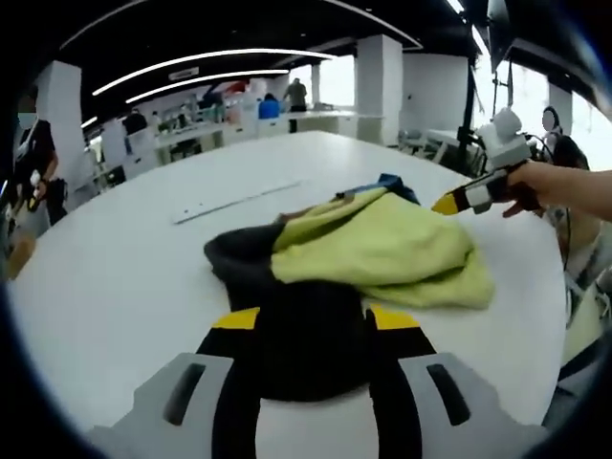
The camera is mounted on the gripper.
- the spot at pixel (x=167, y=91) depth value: 386 cm
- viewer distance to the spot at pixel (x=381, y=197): 29 cm
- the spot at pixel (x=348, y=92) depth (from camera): 438 cm
